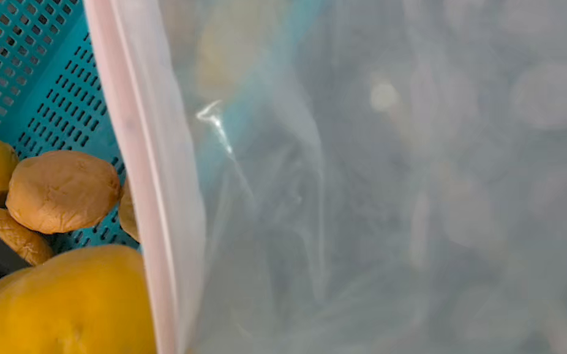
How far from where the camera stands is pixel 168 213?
3.40 inches

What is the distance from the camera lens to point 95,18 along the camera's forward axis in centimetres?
7.1

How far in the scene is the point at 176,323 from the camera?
0.086m

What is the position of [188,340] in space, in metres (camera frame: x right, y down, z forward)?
(-0.021, 0.033, 0.088)

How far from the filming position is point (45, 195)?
0.247 metres

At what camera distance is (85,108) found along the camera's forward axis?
32.2 cm

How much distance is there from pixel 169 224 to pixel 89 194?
0.639 feet

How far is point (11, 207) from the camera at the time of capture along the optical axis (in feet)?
0.845

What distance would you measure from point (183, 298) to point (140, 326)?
0.057 ft

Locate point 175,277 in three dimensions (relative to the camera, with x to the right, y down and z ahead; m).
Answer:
(-0.024, 0.021, 0.088)

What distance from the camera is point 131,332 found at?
0.310ft

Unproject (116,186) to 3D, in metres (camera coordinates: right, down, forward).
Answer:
(-0.116, 0.007, 0.267)

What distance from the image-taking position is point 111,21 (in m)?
0.072

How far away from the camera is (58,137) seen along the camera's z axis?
12.71 inches
